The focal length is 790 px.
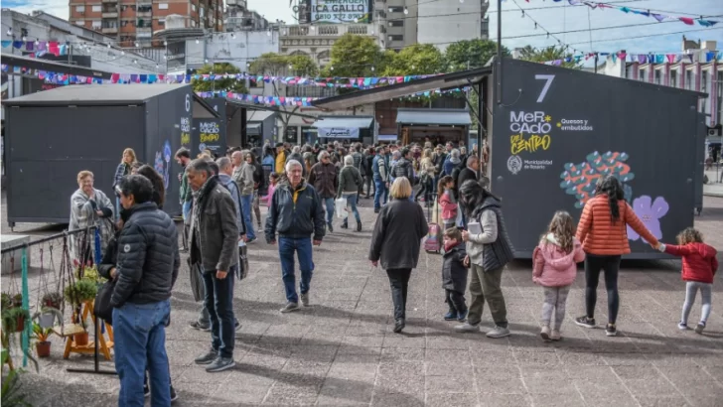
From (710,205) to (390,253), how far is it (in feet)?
68.8

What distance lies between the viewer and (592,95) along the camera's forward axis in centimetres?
1170

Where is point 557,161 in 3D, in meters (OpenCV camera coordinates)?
(2.93, -0.63, 11.84)

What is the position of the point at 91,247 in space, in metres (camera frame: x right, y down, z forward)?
(-2.60, 0.43, 7.64)

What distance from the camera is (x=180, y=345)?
7418mm

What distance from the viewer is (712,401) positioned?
19.5 ft

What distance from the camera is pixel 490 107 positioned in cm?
1229

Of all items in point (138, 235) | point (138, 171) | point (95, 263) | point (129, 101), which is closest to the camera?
point (138, 235)

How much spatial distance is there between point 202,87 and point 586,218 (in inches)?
2628

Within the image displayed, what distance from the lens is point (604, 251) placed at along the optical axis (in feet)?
26.7

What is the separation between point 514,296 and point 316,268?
3356 millimetres

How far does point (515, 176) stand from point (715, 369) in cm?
543

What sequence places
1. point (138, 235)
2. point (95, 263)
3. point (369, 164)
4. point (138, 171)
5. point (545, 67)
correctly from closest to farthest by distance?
point (138, 235)
point (138, 171)
point (95, 263)
point (545, 67)
point (369, 164)

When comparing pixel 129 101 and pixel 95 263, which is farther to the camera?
pixel 129 101

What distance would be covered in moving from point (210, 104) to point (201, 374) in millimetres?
19109

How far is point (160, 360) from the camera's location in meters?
5.30

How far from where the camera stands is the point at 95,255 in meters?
7.62

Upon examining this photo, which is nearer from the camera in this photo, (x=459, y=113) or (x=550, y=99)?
(x=550, y=99)

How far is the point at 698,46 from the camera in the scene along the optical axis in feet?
199

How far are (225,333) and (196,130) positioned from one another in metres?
18.7

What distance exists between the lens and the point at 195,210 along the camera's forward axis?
273 inches

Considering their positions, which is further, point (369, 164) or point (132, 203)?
point (369, 164)

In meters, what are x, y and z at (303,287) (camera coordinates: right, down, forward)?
(-0.67, 0.97, 9.17)
